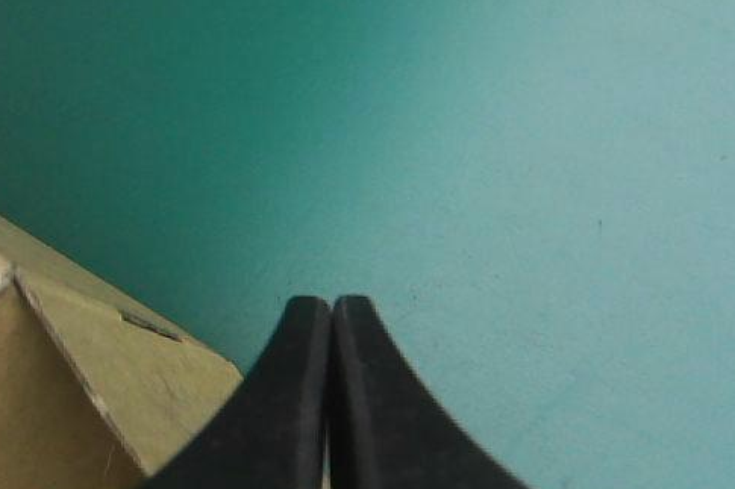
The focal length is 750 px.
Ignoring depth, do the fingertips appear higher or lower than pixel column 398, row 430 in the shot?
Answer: Higher.
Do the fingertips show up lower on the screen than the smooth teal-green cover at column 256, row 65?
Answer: Yes.
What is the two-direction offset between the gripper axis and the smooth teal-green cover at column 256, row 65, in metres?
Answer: Left 0.046 metres, down 0.049 metres.
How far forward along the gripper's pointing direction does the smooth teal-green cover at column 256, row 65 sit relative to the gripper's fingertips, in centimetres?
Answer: 38.6 centimetres.
